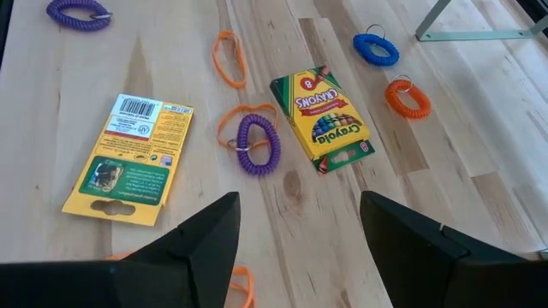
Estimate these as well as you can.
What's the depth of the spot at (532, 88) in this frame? 37.9cm
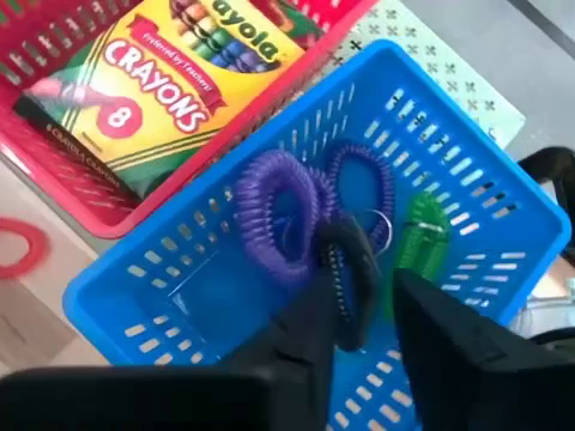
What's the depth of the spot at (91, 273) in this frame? 12.1cm
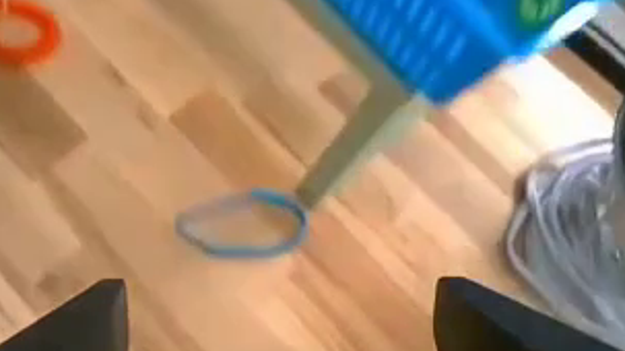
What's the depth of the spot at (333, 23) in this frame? 29.7cm
